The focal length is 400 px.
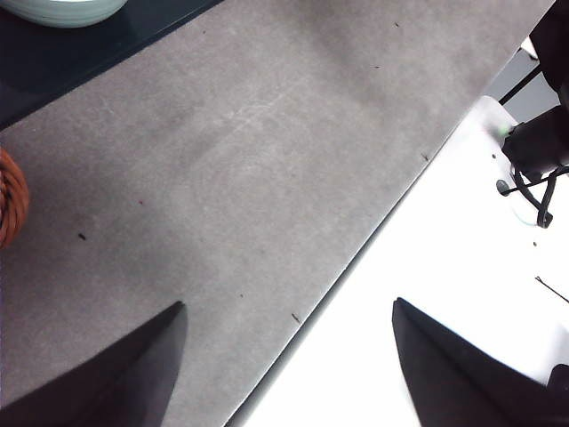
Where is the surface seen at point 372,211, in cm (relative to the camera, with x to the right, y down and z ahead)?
(7.4, -0.3, 36.3)

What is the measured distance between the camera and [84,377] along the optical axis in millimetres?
80

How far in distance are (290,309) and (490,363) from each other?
0.749 feet

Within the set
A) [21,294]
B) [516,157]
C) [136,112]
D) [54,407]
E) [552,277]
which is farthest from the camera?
[516,157]

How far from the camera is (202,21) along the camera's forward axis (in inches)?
13.66

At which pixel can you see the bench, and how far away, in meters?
[268,160], 0.333 meters

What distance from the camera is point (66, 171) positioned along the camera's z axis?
0.267 meters

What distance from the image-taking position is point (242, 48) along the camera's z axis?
1.167 feet

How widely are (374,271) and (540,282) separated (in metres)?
0.209

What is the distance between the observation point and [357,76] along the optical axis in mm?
406

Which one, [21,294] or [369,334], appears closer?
[21,294]

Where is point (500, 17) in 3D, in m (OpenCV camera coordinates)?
(0.283, -0.267, 0.549)

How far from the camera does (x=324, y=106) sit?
1.233ft

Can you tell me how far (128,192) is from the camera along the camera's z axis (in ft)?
0.915

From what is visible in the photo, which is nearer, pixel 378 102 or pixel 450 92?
pixel 378 102

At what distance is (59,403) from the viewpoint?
7.2 cm

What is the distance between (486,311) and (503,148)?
0.674 feet

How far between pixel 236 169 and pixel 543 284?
1.144 ft
